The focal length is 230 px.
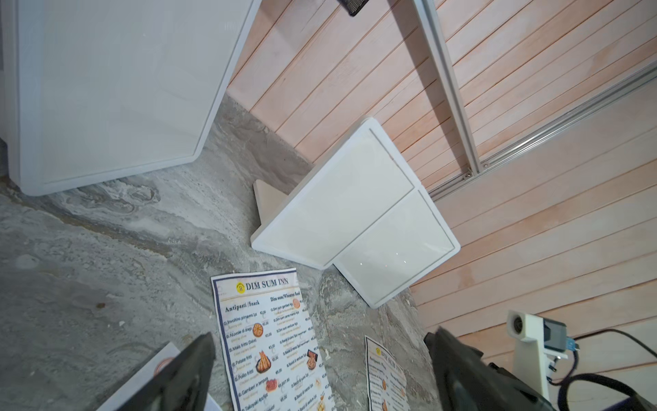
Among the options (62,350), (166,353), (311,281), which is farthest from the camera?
(311,281)

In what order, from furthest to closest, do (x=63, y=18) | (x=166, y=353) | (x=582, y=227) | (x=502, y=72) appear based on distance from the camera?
1. (x=582, y=227)
2. (x=502, y=72)
3. (x=166, y=353)
4. (x=63, y=18)

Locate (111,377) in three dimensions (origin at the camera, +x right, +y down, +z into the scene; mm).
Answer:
(-148, 109, 160)

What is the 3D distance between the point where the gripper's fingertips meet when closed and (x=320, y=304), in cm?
29.5

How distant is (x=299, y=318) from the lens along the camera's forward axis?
1.058ft

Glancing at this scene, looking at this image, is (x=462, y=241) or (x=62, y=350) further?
(x=462, y=241)

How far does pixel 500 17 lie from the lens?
493mm

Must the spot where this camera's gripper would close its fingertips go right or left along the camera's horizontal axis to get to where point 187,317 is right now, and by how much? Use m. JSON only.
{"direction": "left", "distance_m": 0.126}

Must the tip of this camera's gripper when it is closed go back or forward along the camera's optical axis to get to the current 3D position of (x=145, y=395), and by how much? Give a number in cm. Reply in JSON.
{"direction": "back", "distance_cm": 3.1}

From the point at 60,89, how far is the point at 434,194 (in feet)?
3.213

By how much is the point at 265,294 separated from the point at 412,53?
22.28 inches

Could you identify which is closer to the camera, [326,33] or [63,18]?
[63,18]

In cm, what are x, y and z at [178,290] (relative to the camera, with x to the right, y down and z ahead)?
(-13.8, 7.2, 22.0)

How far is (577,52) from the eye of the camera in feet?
1.940

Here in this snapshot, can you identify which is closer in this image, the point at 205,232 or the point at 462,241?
the point at 205,232

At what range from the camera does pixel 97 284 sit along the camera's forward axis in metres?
0.177

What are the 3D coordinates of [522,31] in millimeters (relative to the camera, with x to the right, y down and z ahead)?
(457, -382, 525)

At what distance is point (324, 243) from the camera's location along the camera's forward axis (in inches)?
14.68

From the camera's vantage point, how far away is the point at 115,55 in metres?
0.151

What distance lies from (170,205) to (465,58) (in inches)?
26.92

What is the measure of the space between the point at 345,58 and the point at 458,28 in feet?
0.831

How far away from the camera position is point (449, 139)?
741 mm

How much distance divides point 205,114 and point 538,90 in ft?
2.876

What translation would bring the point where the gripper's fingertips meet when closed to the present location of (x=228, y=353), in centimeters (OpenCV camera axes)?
(-9.3, 8.2, 13.2)

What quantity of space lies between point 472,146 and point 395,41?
41.5cm

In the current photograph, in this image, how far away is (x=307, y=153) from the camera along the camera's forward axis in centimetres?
66.5

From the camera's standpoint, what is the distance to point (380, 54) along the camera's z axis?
0.510 m
